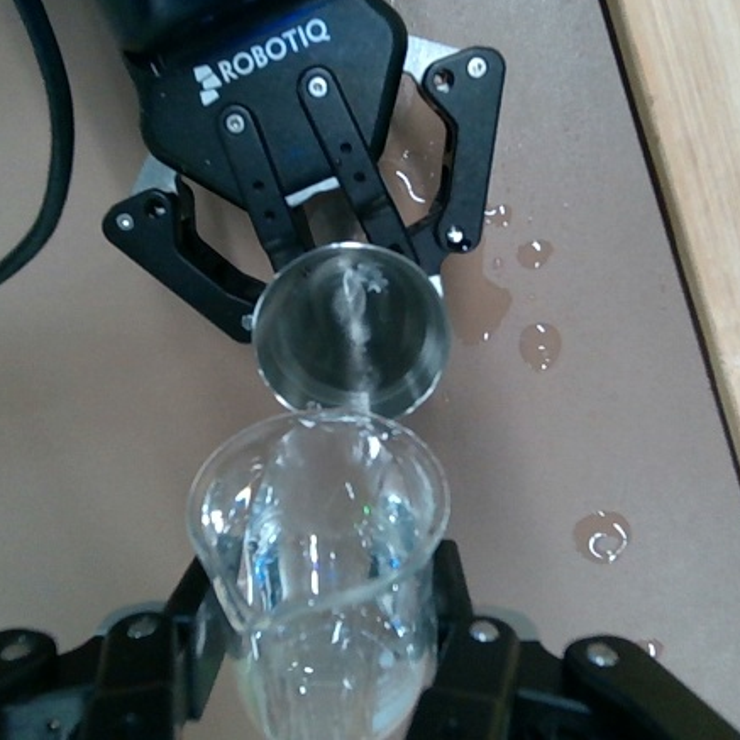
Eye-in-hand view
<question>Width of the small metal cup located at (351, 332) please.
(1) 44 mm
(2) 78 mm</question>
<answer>(1)</answer>
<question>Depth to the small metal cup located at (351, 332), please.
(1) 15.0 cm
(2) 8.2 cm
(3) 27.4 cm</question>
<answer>(1)</answer>
